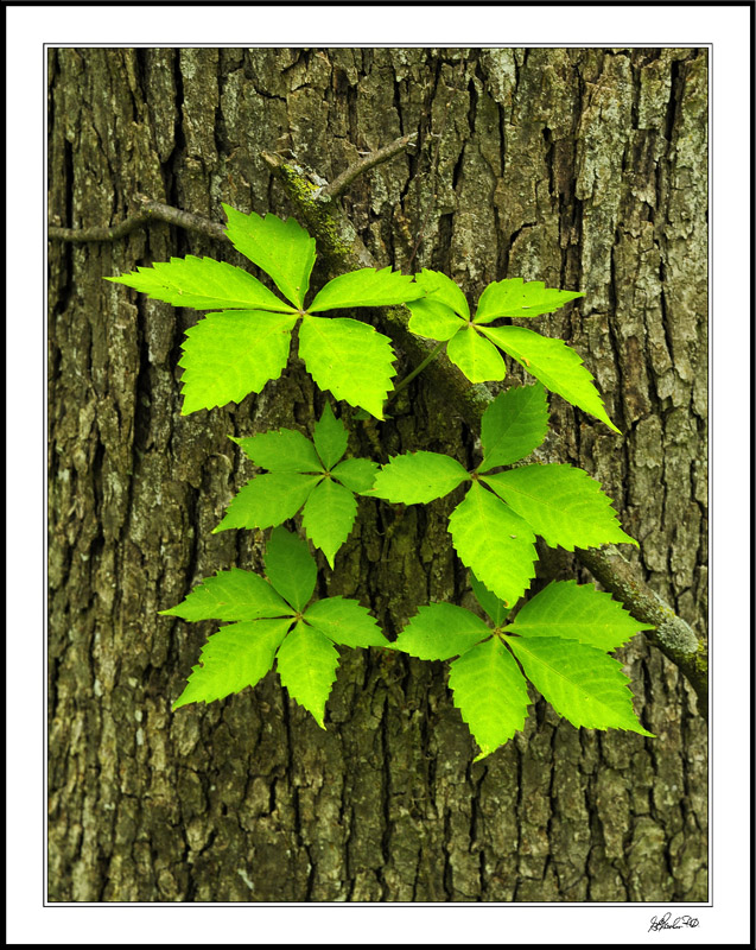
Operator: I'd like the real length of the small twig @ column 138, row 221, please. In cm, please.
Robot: 9.0 centimeters.
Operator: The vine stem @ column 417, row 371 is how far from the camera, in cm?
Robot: 39.7 centimeters.
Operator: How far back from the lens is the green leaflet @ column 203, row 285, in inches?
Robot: 14.3 inches.
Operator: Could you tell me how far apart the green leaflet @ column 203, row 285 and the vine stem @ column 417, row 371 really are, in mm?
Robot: 107 millimeters.
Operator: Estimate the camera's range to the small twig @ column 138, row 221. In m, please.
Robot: 0.432 meters.
